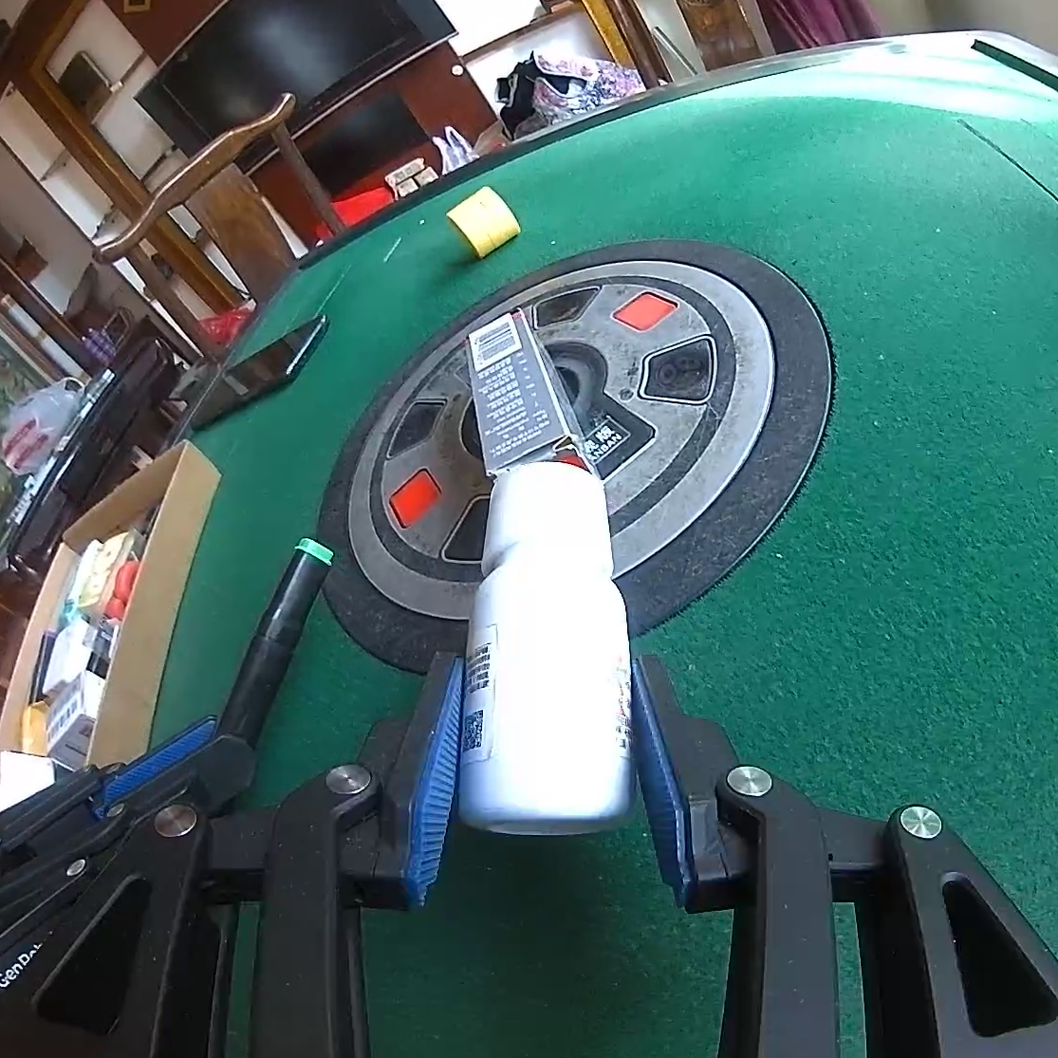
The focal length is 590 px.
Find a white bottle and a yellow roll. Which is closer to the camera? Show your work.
White bottle: pixel (548, 638), depth ≈ 10.5 cm
Yellow roll: pixel (480, 217), depth ≈ 34.1 cm
Comparison: 10.5 < 34.1
Closer to the camera: white bottle
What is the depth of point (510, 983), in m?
0.111
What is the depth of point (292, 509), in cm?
28.1
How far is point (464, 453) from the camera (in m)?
0.233
